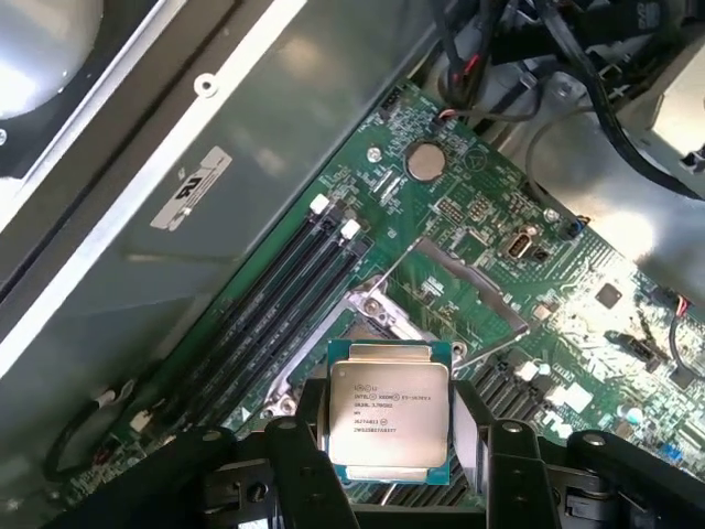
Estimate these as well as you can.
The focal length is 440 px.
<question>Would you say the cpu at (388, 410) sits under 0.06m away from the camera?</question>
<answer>No</answer>
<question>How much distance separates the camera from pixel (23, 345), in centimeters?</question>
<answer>8.9</answer>
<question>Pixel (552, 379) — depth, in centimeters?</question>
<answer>21.7</answer>
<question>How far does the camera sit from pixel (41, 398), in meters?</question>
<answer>0.152</answer>
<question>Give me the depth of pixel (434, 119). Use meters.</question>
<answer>0.221</answer>
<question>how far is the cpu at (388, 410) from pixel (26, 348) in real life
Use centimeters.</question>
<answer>9.8</answer>
